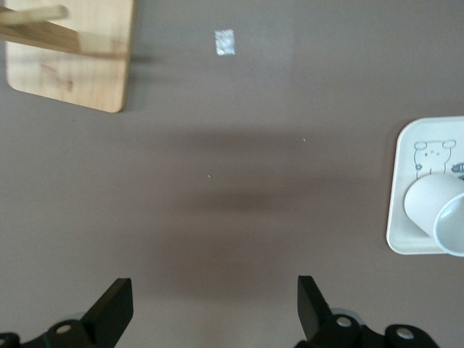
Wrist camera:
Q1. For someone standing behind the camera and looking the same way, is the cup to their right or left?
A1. right

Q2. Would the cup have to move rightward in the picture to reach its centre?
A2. no

